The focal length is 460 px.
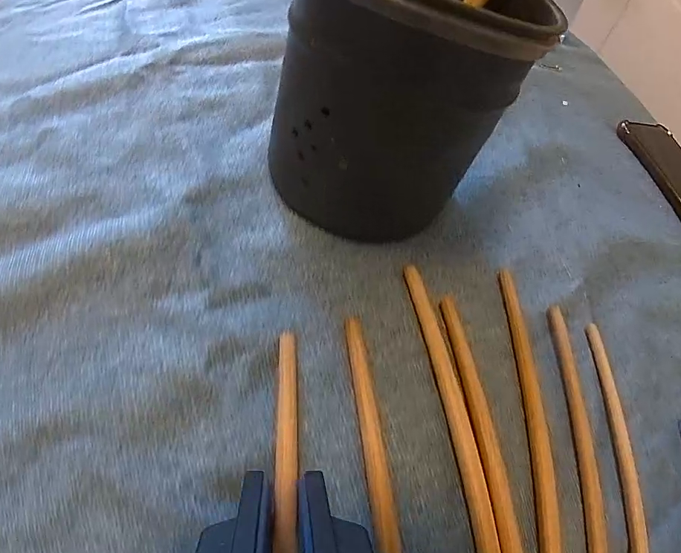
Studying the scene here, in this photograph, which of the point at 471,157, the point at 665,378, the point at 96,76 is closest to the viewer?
the point at 471,157

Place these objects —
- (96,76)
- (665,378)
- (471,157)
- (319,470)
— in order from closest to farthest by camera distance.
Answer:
(319,470), (471,157), (665,378), (96,76)

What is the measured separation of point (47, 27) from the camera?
23.3 centimetres

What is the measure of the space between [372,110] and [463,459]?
107mm

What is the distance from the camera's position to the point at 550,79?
0.299 m

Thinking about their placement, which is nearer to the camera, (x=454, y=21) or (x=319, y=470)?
(x=454, y=21)

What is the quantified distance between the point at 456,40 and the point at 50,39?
26.2cm

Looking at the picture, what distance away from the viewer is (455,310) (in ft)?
0.530

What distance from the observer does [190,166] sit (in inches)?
6.90

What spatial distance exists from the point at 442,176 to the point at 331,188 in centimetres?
3.8

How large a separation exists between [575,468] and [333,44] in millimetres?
158

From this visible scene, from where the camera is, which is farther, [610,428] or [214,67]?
[214,67]

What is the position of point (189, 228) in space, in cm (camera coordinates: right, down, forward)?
(-5.3, -1.8, 15.8)

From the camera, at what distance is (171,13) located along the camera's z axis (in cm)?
25.1

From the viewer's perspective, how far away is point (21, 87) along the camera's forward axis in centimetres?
19.4

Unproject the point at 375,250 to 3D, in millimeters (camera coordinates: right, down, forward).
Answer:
(13, -10, 170)

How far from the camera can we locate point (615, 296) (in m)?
0.192

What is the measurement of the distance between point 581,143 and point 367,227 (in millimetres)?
188

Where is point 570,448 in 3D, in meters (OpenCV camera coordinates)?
(0.087, 0.058, 0.145)

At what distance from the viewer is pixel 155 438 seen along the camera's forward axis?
0.118 meters

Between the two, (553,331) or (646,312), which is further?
(646,312)

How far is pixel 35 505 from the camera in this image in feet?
0.320

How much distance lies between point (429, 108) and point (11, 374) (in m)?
0.149
